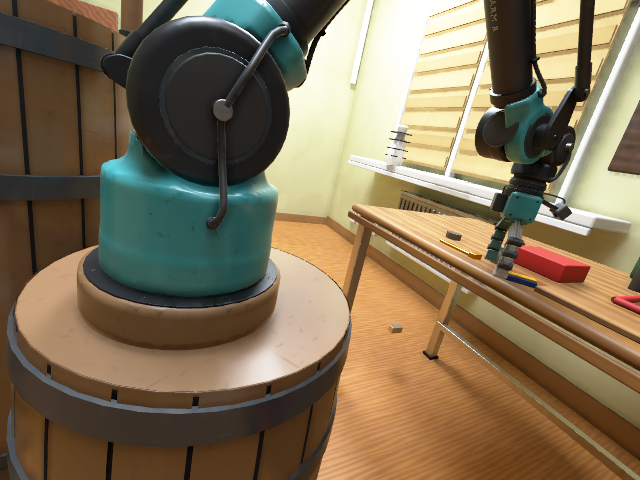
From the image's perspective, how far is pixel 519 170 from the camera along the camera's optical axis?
0.603 meters

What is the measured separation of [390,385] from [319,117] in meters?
2.801

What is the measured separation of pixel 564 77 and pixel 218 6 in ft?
6.219

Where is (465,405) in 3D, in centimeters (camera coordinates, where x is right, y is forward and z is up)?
(62.4, 135.2, -71.0)

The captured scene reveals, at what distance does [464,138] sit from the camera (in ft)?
6.668

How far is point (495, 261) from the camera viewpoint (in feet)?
2.511

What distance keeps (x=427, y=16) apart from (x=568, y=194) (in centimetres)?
179.4

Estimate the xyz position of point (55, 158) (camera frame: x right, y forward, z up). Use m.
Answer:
(-0.341, 0.406, 0.105)

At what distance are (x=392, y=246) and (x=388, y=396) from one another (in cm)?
138.8

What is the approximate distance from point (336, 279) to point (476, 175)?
1.162 meters

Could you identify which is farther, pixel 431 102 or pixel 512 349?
pixel 431 102

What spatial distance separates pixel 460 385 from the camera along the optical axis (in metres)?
1.472

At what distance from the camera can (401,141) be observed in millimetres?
2206

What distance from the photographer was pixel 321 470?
0.956 m

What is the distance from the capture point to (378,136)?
2.985 m

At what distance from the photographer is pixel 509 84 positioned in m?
0.471

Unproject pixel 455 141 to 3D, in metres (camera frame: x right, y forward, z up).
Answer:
(0.908, 2.111, 0.660)

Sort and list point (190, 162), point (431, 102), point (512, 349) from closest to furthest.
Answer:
point (190, 162) → point (512, 349) → point (431, 102)

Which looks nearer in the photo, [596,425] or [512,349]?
[596,425]

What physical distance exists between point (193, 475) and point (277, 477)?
87 millimetres

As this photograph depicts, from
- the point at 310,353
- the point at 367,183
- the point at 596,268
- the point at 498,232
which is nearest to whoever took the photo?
the point at 310,353

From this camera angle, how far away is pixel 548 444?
1239 millimetres

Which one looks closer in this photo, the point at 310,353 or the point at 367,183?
the point at 310,353
